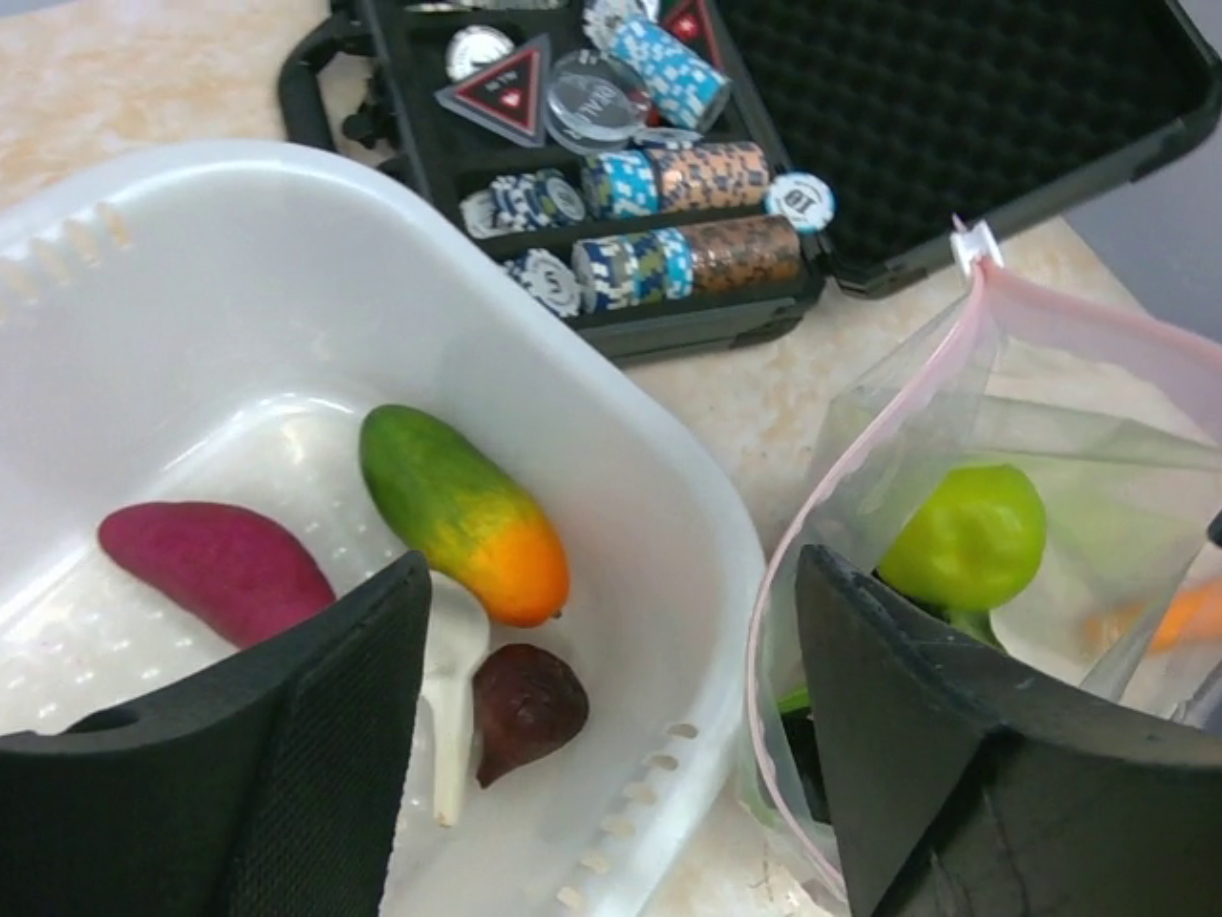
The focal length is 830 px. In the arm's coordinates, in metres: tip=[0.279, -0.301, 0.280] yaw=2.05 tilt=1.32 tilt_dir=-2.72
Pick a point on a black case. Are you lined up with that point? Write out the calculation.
Black case: pixel (972, 109)
Spot straight below the gripper: (489, 732)
Offset right in the image ≈ 0.244 m
Offset up in the image ≈ 0.340 m
Image right, in the arm's axes = (cos(yaw), sin(yaw)) = (cos(2.05), sin(2.05)) = (-0.461, 0.887)
Image up, in the arm's axes = (-sin(yaw), cos(yaw)) = (-0.887, -0.461)
Move = offset right × image right + offset up × image up = 0.244 × (-0.461, 0.887) + 0.340 × (-0.887, -0.461) = (-0.414, 0.060) m
Goal = tip + move = (0.279, -0.301) + (-0.414, 0.060) = (-0.135, -0.241) m
Length of the move = √((-0.414)² + 0.060²) = 0.418 m
Lined up (within 0.02 m)? 0.418 ≥ 0.02, so no
